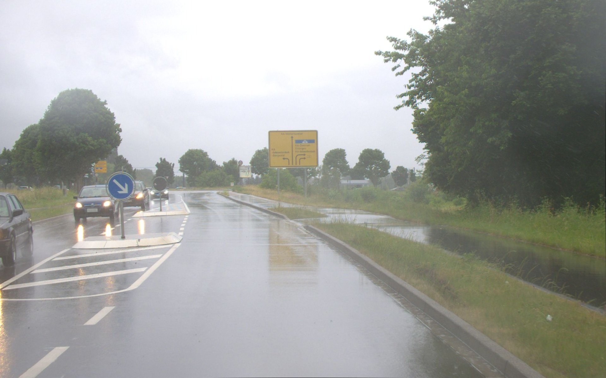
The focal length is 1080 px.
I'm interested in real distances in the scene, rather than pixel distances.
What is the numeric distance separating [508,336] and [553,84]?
72.6 feet

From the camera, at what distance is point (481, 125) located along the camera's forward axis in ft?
116

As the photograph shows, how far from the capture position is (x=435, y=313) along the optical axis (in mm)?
11916

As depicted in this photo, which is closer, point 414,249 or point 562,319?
point 562,319

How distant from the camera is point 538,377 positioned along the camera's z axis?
7.66 m

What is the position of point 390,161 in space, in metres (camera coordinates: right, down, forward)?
(6.53, -1.74, 78.57)

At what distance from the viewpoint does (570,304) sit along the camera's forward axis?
1186 centimetres

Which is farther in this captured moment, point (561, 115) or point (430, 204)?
point (430, 204)

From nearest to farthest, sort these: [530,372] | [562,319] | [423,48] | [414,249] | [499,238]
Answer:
[530,372], [562,319], [414,249], [499,238], [423,48]

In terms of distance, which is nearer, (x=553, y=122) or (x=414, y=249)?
(x=414, y=249)

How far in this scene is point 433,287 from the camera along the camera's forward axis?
43.5 feet

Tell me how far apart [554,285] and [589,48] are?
72.7 feet

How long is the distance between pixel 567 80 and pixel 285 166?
48866 mm

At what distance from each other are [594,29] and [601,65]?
1.21 m

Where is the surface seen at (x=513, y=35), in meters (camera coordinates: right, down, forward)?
(6.32, -4.42, 32.18)

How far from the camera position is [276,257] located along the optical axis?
258 feet

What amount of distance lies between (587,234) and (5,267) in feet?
42.3

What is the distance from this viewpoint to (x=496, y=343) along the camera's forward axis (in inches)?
359

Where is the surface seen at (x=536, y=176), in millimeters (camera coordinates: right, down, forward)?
(9649, -354, 44385)

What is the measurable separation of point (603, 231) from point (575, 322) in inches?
510

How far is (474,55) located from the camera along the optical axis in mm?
36461

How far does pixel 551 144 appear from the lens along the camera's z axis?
4090cm

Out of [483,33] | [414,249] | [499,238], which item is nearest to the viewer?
[414,249]
